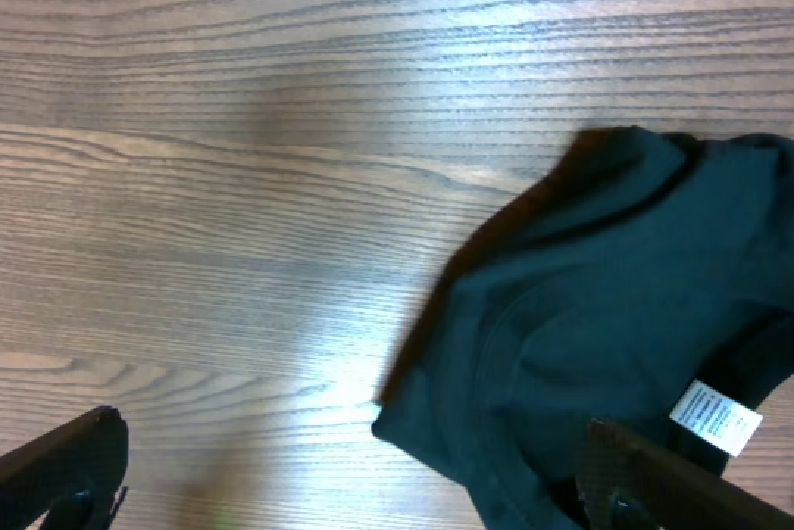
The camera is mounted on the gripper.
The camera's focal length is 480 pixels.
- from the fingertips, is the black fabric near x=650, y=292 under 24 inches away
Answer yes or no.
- Yes
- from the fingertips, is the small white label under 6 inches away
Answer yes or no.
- No
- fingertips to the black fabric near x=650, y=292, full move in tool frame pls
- 7.0 inches right, 2.7 inches down, 7.0 inches forward
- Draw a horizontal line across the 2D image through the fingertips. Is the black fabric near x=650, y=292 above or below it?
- Above
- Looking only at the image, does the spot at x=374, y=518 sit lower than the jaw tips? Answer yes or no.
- Yes
